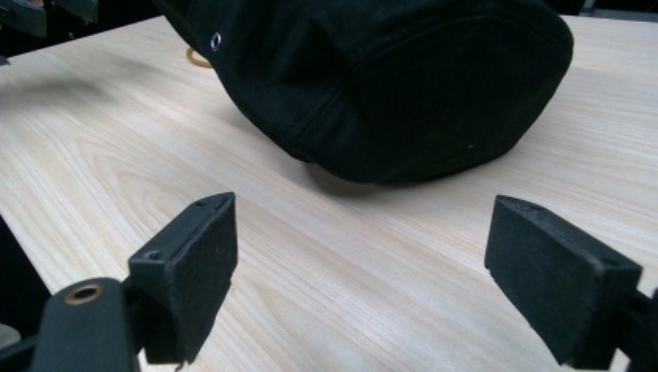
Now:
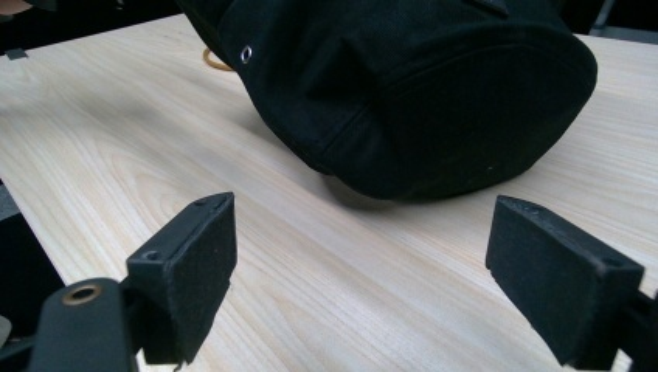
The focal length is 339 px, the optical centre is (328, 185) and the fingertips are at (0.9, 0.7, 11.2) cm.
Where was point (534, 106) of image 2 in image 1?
[510, 80]
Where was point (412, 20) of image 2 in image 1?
out of view
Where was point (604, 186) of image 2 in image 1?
[588, 161]
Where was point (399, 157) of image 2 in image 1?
[376, 138]
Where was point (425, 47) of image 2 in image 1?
[391, 21]
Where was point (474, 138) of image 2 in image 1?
[450, 116]
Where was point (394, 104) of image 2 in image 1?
[366, 83]
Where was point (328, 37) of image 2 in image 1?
[297, 19]
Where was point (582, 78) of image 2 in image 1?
[558, 50]
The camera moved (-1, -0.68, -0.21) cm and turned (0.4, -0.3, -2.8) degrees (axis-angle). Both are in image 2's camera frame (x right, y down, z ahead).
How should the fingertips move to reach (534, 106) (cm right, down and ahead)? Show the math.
Match in image 1: (510, 80)
Lens distortion: small
Without the rotation = (510, 80) rotated by (-0.4, 0.3, 2.8) degrees = (517, 91)
Disparity in x = 517 − 534 = -17 px
Pixels from centre = 517 − 328 = 189 px
Depth = (focal length × move right − pixels from centre × move ahead) ÷ disparity = (339 × (-1) − 189 × (-0.21)) ÷ (-17) = (-339 − (-39.69)) ÷ (-17) = -299.31 ÷ (-17) = 17.6 cm
Right of the camera = (x − centre x) × depth ÷ focal length = (534 − 328) × 17.6 ÷ 339 = 10.7 cm
Down from the camera = (y − centre y) × depth ÷ focal length = (106 − 185) × 17.6 ÷ 339 = -4.1 cm
Offset = (right, down, depth) − fingertips = (10.7, -4.1, 17.6) − (0.9, 0.7, 11.2) = (9.8, -4.8, 6.4) cm
Between the fingers? no
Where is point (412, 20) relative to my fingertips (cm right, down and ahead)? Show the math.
Match in image 1: out of view, so can't triangulate
Depth by eye ≈ 14.6 cm
Right of the camera = (x − centre x) × depth ÷ focal length = (412 − 328) × 14.6 ÷ 339 = 3.6 cm
Down from the camera = (y − centre y) × depth ÷ focal length = (20 − 185) × 14.6 ÷ 339 = -7.1 cm
Offset = (right, down, depth) − fingertips = (3.6, -7.1, 14.6) − (0.9, 0.7, 11.2) = (2.7, -7.8, 3.4) cm
Between the fingers? no
